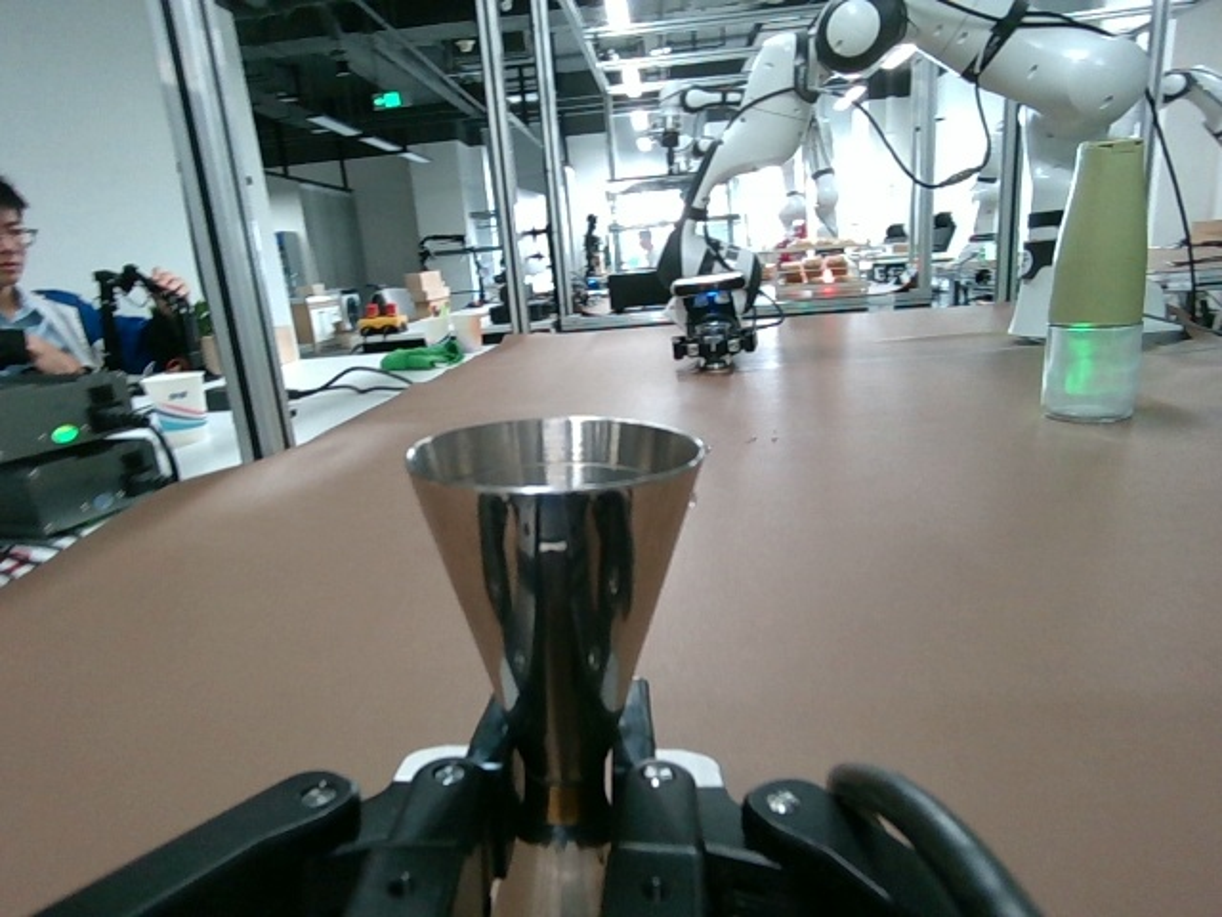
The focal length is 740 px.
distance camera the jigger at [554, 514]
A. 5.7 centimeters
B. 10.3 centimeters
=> B. 10.3 centimeters
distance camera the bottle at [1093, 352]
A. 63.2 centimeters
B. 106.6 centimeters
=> A. 63.2 centimeters
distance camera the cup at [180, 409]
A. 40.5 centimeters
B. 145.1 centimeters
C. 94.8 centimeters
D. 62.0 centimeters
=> C. 94.8 centimeters
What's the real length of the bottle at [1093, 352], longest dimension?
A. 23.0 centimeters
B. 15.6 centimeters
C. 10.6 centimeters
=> A. 23.0 centimeters
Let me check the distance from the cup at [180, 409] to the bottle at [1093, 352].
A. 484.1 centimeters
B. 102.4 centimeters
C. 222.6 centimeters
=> B. 102.4 centimeters
